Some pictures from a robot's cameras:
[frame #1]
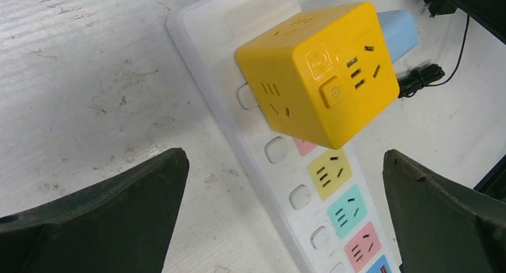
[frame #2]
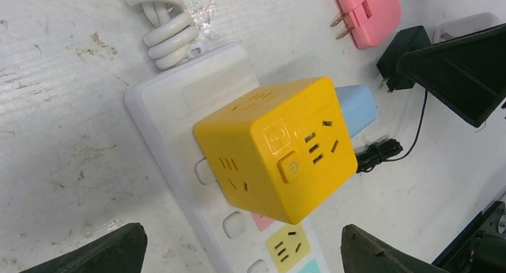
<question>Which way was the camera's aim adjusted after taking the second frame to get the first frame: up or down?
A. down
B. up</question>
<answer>A. down</answer>
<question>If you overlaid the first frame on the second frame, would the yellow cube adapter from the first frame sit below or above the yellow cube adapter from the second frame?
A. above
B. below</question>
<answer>A. above</answer>
